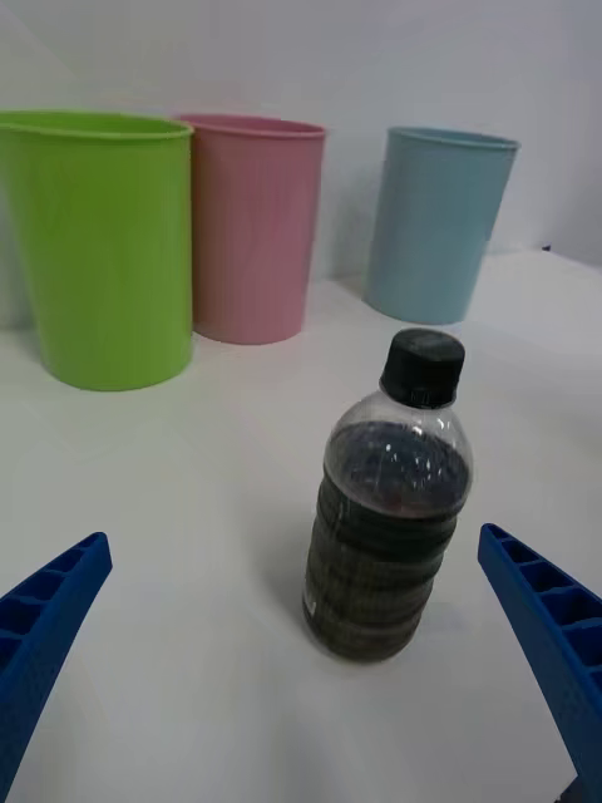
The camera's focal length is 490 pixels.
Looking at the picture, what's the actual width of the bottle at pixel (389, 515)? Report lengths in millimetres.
64 millimetres
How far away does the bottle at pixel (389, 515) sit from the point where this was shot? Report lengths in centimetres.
20.5 centimetres
